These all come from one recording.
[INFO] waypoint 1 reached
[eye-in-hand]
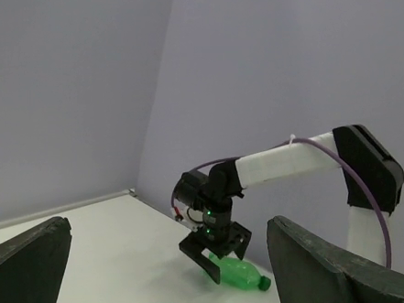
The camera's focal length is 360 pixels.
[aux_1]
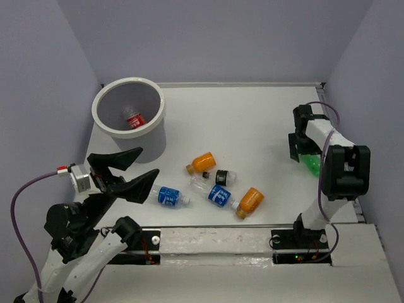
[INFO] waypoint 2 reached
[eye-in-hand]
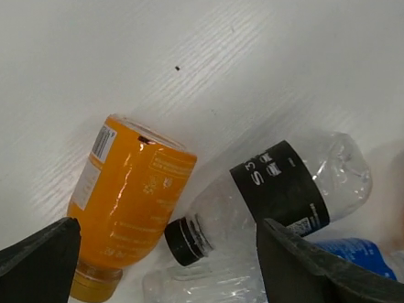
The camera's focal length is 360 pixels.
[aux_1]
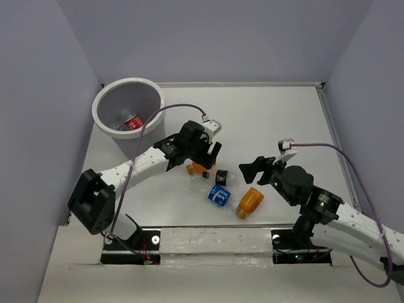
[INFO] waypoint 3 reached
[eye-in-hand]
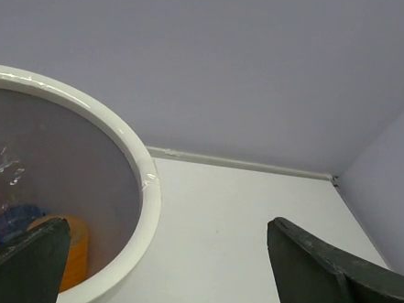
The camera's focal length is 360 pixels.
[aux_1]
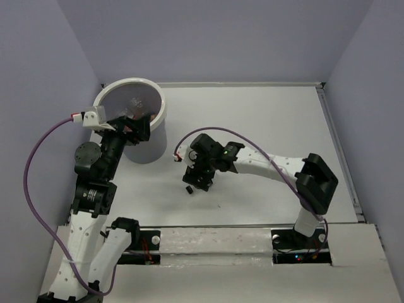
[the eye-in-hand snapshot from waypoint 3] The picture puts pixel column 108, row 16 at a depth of 588 mm.
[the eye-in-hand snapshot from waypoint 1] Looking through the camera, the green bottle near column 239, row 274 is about 805 mm away.
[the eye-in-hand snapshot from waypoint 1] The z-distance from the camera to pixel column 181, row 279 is 786 mm.
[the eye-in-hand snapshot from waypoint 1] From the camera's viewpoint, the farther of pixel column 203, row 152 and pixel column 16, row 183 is pixel column 203, row 152.
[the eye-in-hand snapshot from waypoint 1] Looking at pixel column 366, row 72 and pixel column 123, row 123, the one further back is pixel column 123, row 123.
